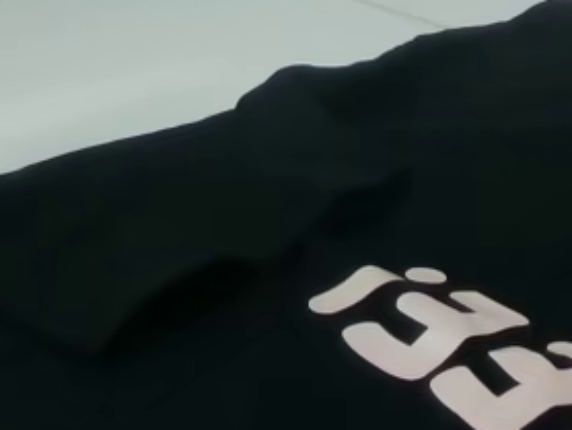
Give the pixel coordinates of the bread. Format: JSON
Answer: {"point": null}
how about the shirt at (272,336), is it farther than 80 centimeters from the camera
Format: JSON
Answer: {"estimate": false}
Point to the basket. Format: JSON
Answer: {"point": null}
